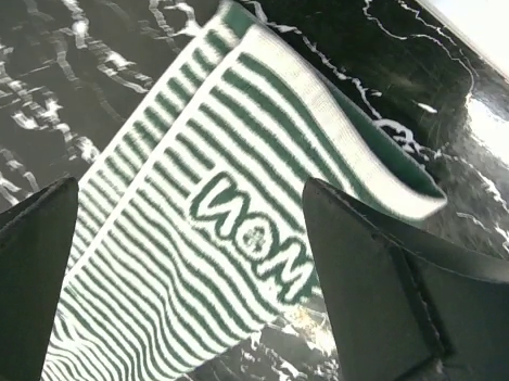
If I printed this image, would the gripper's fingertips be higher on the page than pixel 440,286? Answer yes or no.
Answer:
yes
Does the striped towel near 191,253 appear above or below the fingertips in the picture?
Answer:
below
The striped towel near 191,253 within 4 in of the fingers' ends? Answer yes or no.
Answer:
no
